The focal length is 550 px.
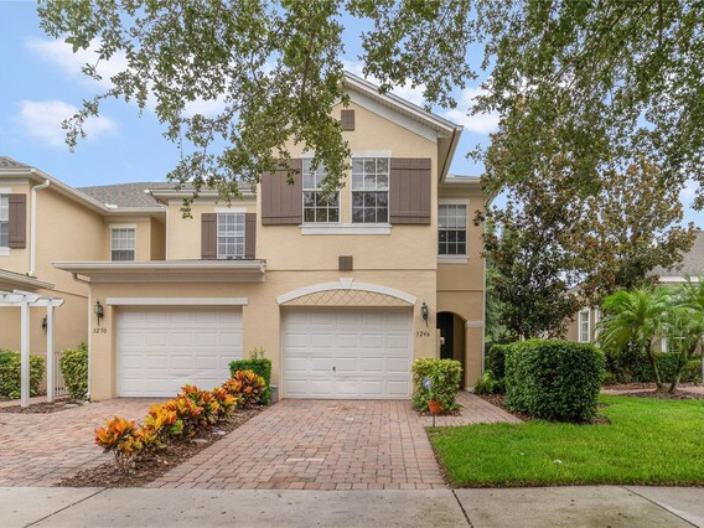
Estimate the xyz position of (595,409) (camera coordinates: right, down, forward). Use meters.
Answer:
(4.33, 2.59, 9.63)

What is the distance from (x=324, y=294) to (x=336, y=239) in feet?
4.45

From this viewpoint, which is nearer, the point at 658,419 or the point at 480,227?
the point at 658,419

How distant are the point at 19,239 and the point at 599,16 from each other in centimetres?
1644

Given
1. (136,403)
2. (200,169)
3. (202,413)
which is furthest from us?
(136,403)

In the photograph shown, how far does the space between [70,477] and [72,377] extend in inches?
316

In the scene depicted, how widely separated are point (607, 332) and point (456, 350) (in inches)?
189

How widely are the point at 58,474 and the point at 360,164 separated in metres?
9.23

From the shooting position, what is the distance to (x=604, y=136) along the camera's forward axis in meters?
7.29

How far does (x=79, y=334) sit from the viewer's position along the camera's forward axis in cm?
1857

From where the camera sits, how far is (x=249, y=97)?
6.75 metres

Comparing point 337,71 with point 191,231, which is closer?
point 337,71

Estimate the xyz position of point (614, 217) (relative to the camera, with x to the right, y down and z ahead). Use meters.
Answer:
(8.39, -1.49, 17.31)

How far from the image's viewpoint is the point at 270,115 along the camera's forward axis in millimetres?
6933

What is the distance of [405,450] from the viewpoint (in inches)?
305

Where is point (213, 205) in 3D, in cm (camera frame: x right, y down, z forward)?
(-442, -188, 1758)

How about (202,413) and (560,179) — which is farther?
(560,179)

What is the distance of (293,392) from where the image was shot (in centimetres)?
1334

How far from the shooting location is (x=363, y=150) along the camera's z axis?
13.4 meters

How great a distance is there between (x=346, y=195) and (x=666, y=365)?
12158mm

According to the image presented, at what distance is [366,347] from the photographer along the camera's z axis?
1328 cm

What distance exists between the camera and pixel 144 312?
44.8ft

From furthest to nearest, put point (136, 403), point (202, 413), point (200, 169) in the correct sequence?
1. point (136, 403)
2. point (202, 413)
3. point (200, 169)
